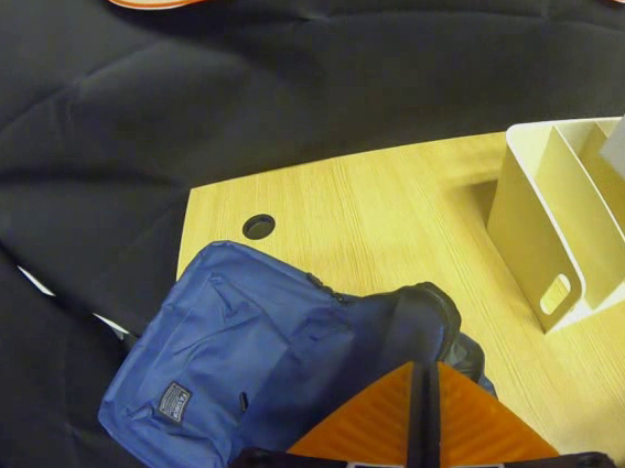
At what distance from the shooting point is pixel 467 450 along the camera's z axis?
74mm

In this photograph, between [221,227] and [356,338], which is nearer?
[356,338]

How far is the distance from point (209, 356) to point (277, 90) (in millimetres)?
424

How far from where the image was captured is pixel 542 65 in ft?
1.49

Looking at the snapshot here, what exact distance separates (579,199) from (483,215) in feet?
0.59

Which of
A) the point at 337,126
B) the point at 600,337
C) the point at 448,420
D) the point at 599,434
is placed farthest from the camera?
the point at 337,126

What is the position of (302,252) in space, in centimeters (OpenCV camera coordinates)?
(-1.6, 3.3, 55.6)

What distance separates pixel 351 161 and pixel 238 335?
44.0 centimetres

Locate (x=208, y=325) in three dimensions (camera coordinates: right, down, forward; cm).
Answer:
(-12.3, 11.4, 37.9)

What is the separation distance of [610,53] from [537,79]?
0.580 ft

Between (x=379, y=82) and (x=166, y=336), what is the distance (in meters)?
0.50

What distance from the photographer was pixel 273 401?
0.33 metres

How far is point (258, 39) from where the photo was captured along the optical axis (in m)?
0.41

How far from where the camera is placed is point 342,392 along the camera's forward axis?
0.33m

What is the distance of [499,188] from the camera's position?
433 mm

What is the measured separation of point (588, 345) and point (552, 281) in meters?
0.14

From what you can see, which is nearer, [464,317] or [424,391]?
[424,391]

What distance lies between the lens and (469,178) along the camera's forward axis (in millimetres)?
582

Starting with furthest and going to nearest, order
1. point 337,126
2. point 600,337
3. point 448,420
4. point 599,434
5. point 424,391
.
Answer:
point 337,126
point 600,337
point 599,434
point 424,391
point 448,420

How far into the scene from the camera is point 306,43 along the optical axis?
0.43 meters

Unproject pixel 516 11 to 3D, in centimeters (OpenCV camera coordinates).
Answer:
(26.9, -38.4, 35.8)

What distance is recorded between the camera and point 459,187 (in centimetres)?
57.4

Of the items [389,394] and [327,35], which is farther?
[327,35]
